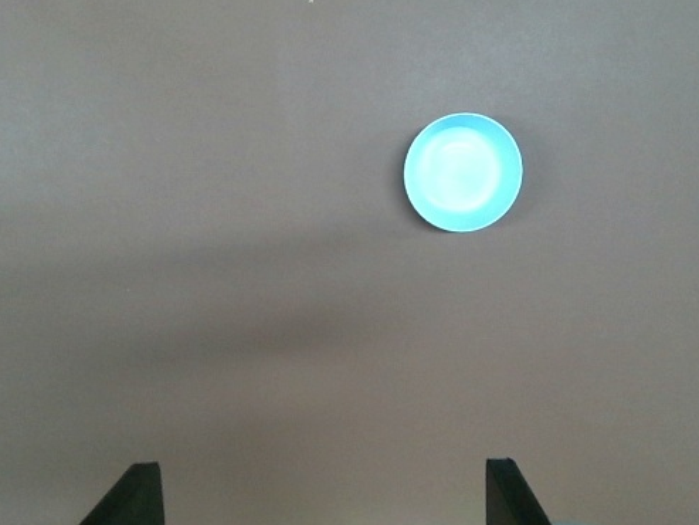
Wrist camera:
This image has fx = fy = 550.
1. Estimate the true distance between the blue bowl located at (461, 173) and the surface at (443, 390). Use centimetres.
25.6 centimetres
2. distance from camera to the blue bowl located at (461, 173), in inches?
23.2 inches
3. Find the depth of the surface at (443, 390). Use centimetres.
65.2 centimetres
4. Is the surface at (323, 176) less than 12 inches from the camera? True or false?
false
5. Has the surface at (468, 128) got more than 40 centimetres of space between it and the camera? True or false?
true
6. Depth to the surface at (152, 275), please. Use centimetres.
64.9 centimetres
